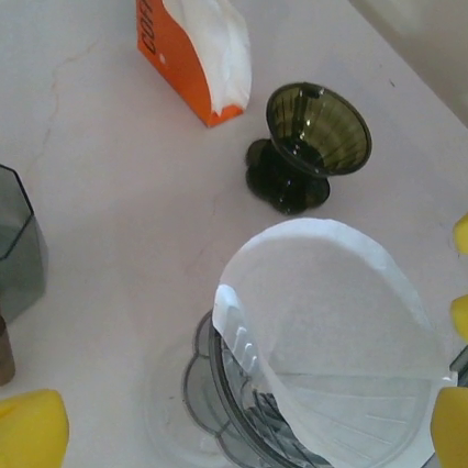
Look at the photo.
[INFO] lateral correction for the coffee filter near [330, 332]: right
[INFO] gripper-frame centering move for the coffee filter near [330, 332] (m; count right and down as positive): [0.040, 0.053]
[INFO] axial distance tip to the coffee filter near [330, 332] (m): 0.100
